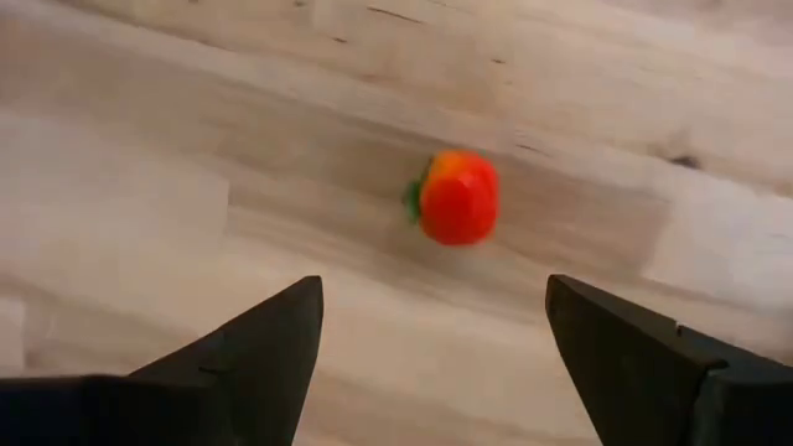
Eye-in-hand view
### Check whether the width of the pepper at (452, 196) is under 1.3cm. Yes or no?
no

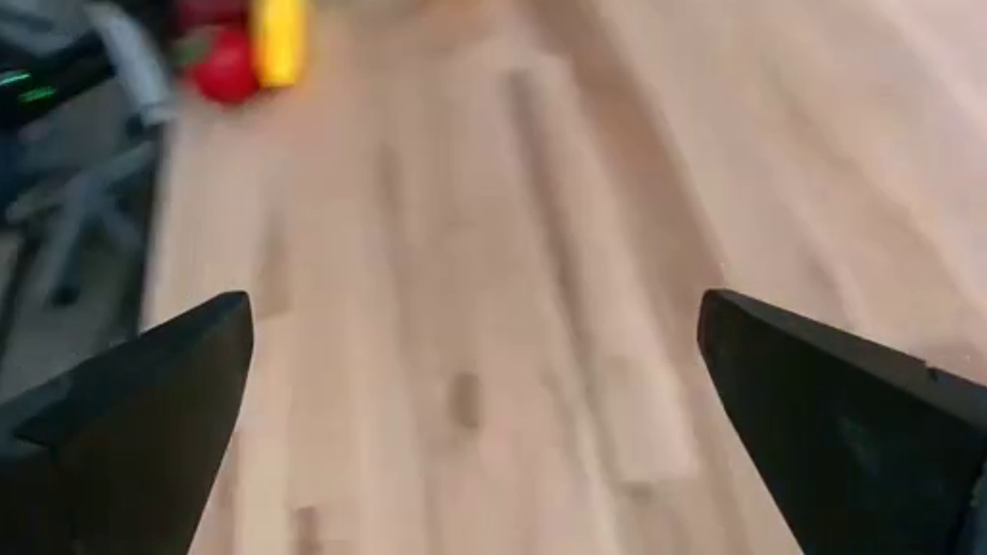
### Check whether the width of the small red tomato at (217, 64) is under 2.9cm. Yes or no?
no

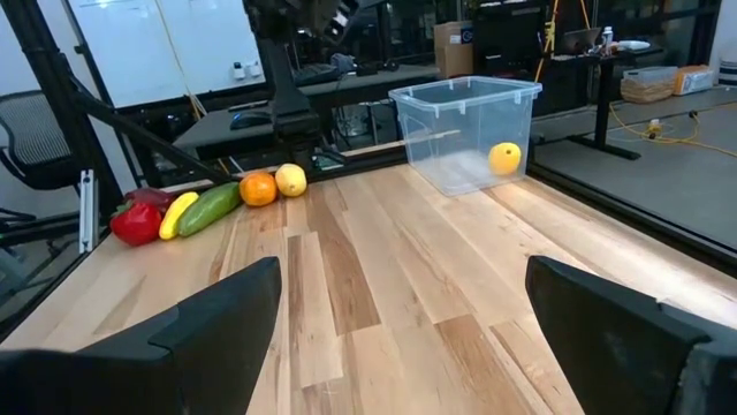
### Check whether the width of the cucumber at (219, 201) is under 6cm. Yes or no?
yes

